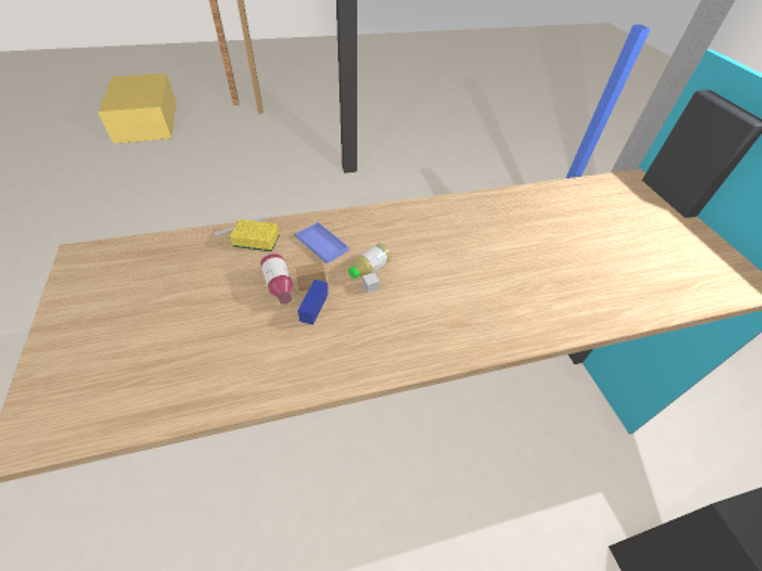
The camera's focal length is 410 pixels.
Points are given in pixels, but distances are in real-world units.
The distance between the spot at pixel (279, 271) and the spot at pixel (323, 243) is 19.5 cm.
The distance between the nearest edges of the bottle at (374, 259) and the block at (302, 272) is 5.9 cm.
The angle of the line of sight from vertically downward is 41°.
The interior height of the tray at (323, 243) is 1.4 cm.
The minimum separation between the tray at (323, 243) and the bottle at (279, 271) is 9.0 cm.
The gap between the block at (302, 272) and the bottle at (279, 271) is 1.2 cm.
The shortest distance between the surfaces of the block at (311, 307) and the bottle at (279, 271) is 3.3 cm.
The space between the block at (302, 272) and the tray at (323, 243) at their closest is 5.0 cm.
